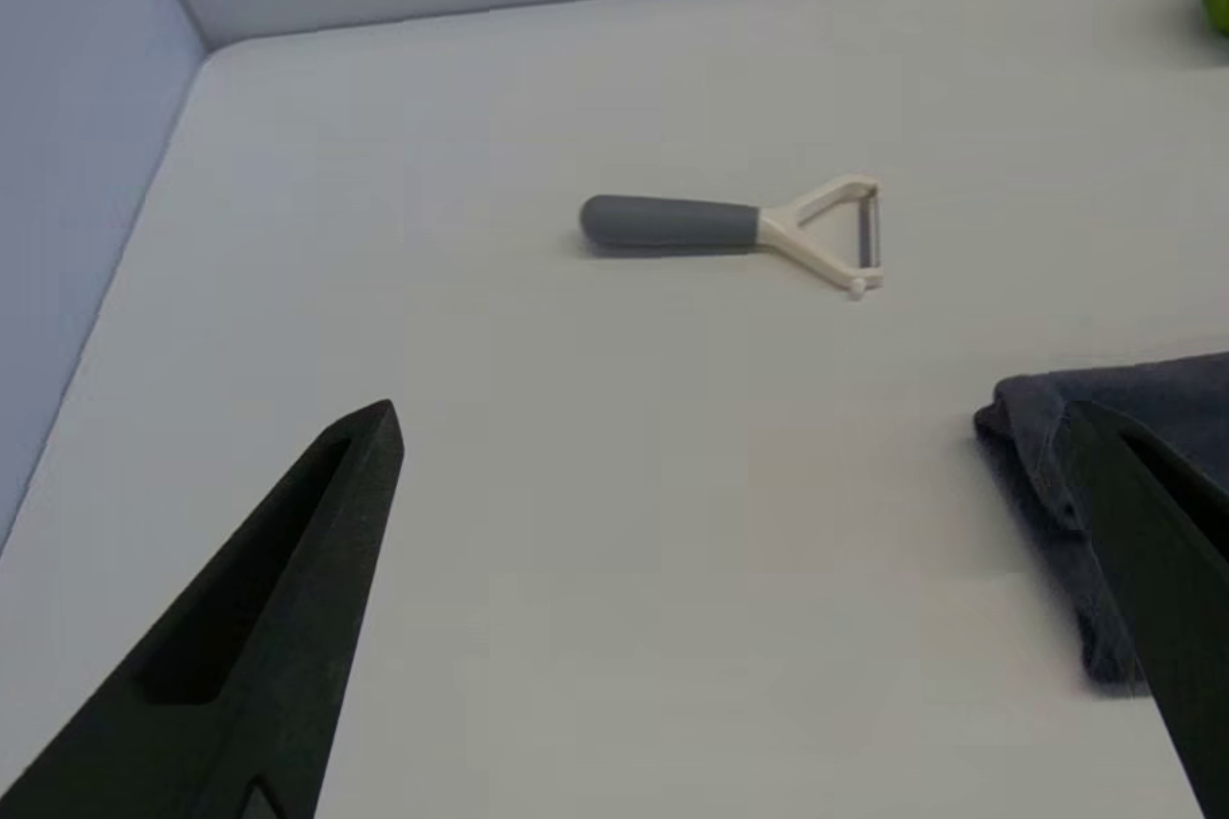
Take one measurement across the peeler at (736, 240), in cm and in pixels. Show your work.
Real span ≈ 13.4 cm
Endpoints: (598, 245), (878, 236)
Span in pixels = √((878 − 598)² + (245 − 236)²) = 280 px
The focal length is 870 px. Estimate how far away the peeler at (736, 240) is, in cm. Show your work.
Distance = focal length × real span / span in pixels = 870 × 13.4 / 280 = 41.6 cm
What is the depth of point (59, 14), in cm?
42.7
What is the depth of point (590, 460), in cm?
36.2
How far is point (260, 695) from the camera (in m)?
0.07
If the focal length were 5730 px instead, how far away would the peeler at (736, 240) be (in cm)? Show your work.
Distance = focal length × real span / span in pixels = 5730 × 13.4 / 280 = 274.2 cm
